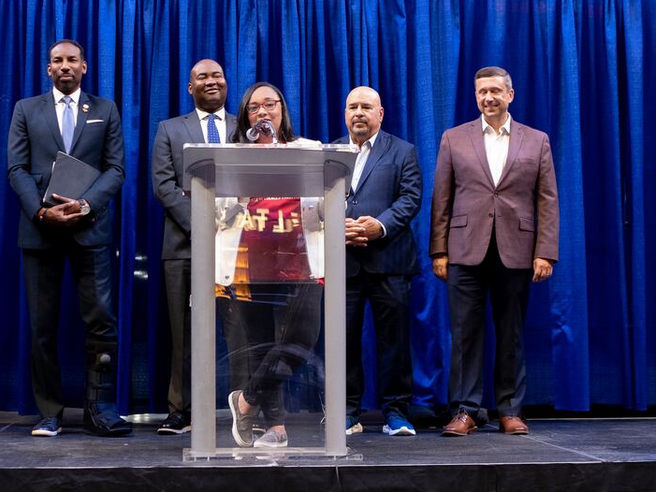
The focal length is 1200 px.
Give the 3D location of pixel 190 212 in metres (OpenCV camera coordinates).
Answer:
(-0.57, -0.14, 4.91)

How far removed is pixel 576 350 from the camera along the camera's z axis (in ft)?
19.8

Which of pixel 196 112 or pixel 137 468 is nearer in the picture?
pixel 137 468

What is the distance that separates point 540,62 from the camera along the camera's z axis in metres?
6.28

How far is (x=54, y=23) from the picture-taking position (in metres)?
5.98

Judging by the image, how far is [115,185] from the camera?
17.1 ft

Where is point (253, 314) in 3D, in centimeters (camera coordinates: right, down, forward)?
(-26, 23, 413)

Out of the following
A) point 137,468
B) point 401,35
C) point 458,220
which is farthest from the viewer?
point 401,35

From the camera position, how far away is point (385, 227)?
17.0ft

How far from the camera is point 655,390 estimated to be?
6204 millimetres

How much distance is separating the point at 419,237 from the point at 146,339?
1.45 metres

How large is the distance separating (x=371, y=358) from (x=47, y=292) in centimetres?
171

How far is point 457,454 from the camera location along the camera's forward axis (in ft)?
14.3

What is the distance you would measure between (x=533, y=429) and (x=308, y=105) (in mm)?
2022

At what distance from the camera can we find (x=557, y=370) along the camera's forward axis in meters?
6.09

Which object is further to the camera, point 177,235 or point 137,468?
point 177,235

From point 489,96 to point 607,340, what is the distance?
1645mm

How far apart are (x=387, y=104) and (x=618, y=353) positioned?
1.72m

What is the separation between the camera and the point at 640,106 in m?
6.27

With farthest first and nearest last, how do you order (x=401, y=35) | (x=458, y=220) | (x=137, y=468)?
(x=401, y=35), (x=458, y=220), (x=137, y=468)

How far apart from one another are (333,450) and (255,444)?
0.88ft

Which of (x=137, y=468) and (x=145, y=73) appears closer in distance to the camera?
(x=137, y=468)

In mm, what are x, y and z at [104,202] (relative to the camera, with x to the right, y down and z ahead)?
(-970, -188, 5166)
